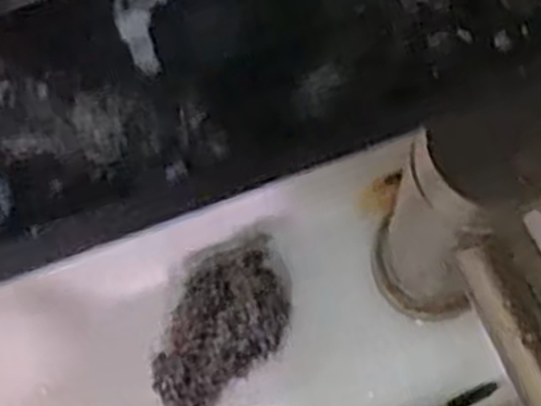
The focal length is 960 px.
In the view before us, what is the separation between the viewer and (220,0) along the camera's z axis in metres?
0.147

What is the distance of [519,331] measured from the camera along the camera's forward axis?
32.2 cm

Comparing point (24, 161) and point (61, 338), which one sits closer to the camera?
point (24, 161)

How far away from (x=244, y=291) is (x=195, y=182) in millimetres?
275

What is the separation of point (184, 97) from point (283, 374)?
31.9cm

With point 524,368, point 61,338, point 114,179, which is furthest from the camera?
point 61,338

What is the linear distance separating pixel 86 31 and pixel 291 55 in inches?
1.22

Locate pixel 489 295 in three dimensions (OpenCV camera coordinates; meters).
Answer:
(0.075, 0.032, 0.326)

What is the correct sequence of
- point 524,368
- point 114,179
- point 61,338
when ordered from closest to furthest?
point 114,179, point 524,368, point 61,338

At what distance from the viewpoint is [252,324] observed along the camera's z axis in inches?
16.19

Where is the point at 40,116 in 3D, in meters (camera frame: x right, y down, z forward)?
(-0.034, -0.013, 0.143)

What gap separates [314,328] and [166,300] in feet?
0.230

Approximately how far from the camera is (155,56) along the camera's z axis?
0.145 meters

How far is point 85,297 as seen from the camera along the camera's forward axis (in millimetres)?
434

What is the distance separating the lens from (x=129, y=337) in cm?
44.1

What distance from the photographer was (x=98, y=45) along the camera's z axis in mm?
146

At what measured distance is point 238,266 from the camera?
1.390ft

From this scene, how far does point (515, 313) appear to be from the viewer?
324 millimetres

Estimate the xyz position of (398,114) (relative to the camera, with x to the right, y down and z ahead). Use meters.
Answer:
(0.019, -0.013, 0.141)

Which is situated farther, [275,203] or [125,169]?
[275,203]

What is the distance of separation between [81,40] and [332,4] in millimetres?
38
